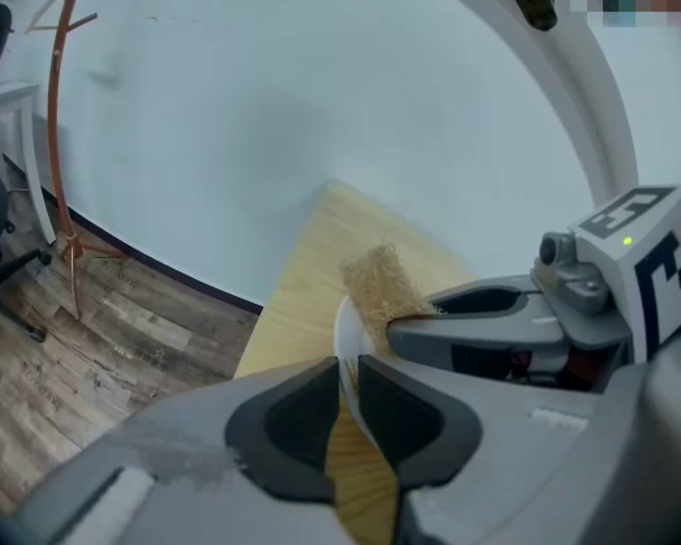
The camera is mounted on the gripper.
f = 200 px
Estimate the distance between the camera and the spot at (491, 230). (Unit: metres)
approx. 0.561 metres
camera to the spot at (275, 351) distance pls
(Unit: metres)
approx. 0.126 metres
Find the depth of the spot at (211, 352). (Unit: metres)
approx. 0.680 metres
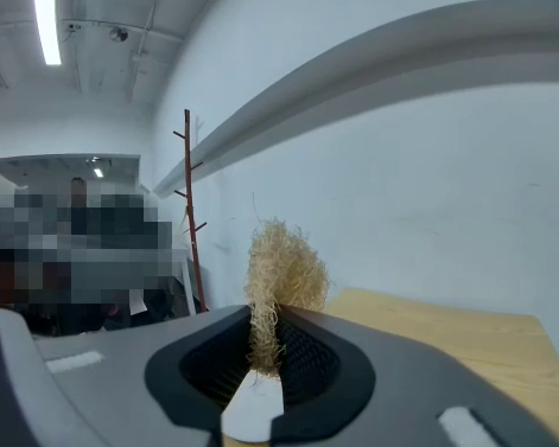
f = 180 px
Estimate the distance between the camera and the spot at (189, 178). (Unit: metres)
approx. 0.973 metres
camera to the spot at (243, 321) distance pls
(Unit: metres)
approx. 0.090 metres
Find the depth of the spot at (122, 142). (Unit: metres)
approx. 2.066 metres
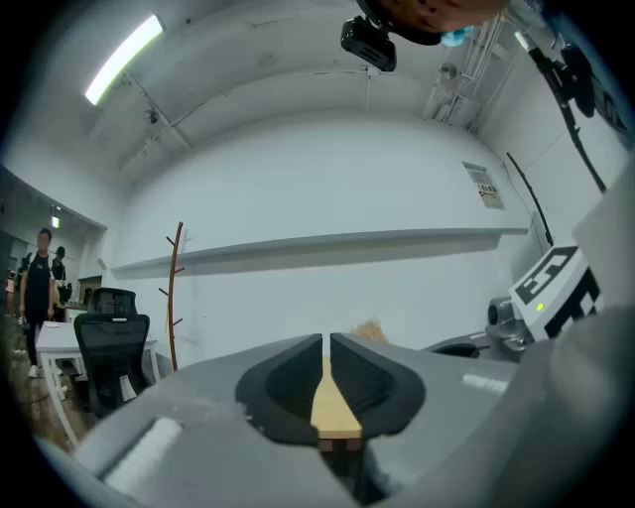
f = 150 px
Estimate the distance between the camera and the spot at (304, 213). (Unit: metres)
approx. 0.910 metres
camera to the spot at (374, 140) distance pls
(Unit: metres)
approx. 1.050 metres
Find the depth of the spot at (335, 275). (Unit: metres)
approx. 0.950 metres
